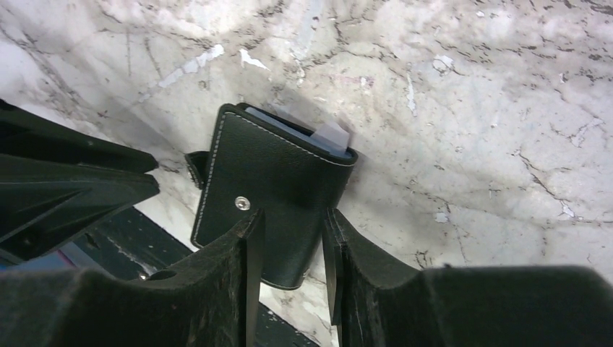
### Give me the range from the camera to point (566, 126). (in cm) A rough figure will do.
12 cm

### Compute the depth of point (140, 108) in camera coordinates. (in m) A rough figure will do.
0.23 m

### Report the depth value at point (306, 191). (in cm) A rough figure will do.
16 cm

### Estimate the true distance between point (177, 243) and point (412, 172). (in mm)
215 mm

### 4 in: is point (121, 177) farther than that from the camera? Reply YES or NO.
YES

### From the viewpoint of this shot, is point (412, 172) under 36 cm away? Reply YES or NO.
YES

